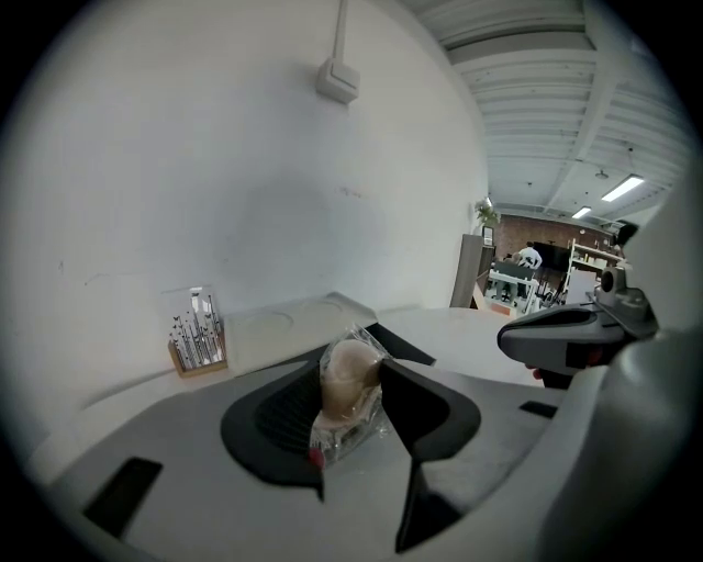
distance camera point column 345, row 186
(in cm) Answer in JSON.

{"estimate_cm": 33.8}

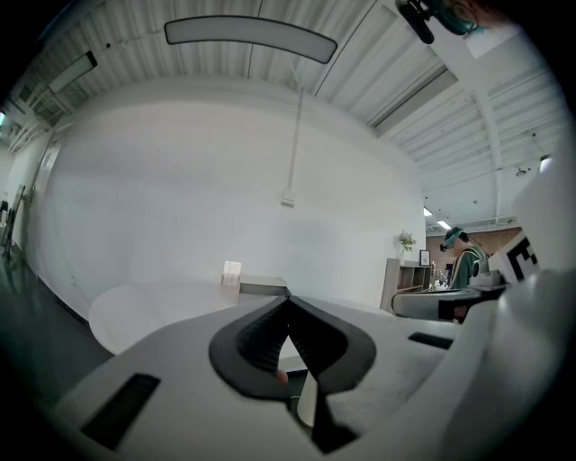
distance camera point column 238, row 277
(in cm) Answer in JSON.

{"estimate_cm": 71.4}

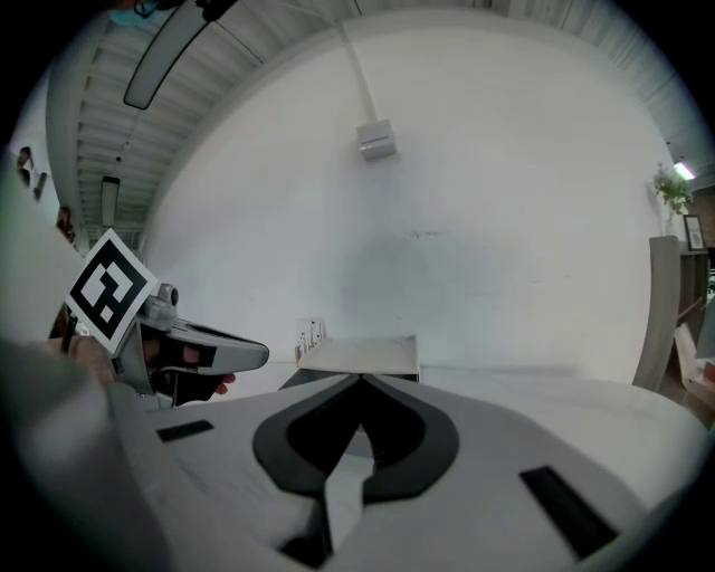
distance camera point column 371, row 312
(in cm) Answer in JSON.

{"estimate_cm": 41.1}

